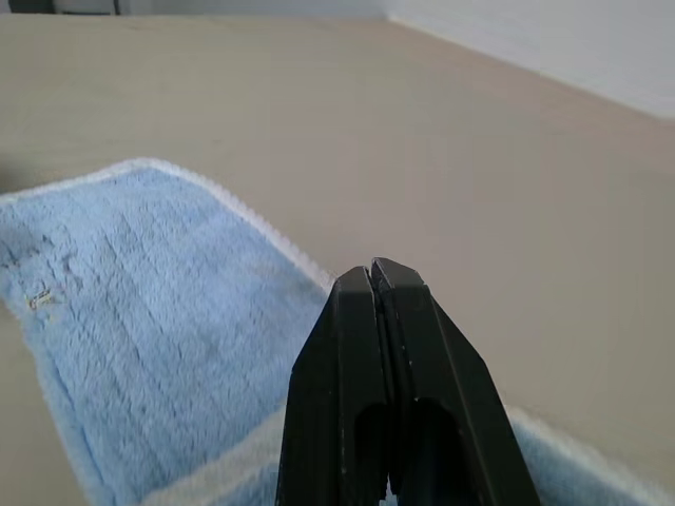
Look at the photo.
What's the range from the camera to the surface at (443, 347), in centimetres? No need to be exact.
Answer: Looks like 7 centimetres.
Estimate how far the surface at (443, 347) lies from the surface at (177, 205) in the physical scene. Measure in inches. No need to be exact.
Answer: I get 8 inches.
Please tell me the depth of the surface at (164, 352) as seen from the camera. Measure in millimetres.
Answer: The camera is 160 millimetres from the surface at (164, 352).
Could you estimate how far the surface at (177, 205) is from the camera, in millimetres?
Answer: 237 millimetres from the camera.
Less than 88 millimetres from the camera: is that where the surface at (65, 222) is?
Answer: no
